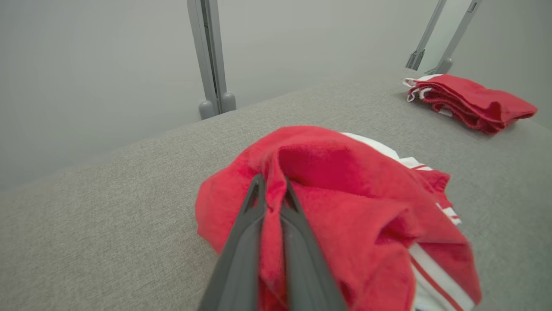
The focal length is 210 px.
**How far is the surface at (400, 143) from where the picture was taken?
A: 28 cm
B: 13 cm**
A: 28 cm

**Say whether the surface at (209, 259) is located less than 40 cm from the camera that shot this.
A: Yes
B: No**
A: Yes

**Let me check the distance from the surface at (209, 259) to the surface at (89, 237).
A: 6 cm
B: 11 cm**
B: 11 cm

